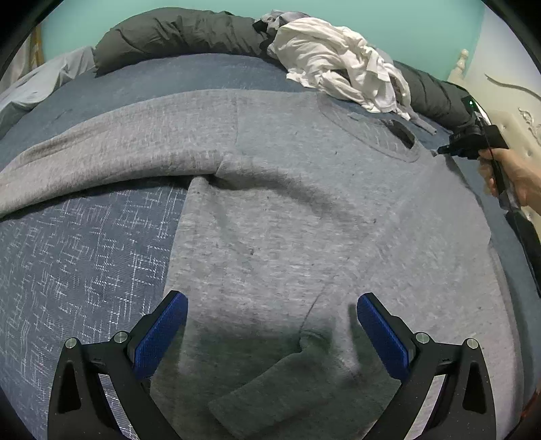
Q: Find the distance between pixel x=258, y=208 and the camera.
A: 0.150 m
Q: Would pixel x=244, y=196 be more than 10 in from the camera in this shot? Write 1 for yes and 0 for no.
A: 0
